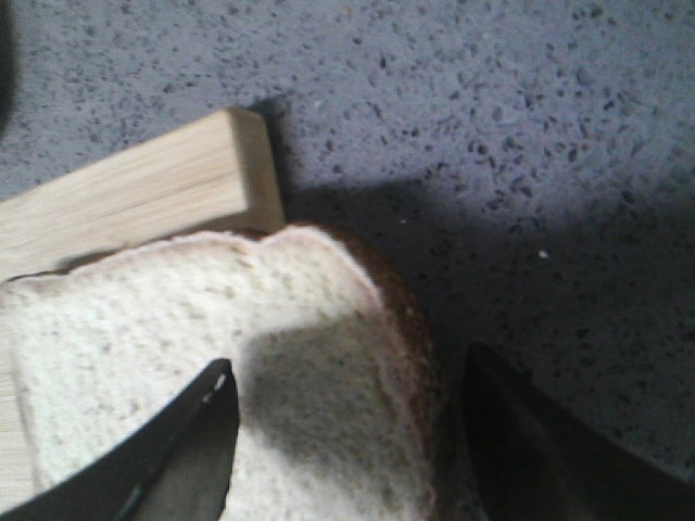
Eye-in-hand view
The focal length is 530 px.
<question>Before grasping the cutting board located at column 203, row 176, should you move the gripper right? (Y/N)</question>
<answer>N</answer>
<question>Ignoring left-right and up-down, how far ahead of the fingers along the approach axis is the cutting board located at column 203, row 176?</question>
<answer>56 millimetres more.</answer>
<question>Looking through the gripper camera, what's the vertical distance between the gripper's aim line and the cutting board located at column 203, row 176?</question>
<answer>Nudge it 35 millimetres up.</answer>
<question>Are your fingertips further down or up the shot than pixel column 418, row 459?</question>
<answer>In the shot, the fingertips appear further up.</answer>
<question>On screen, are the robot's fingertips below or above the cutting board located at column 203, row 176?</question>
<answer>The robot's fingertips appear below the cutting board located at column 203, row 176 in the photo.</answer>
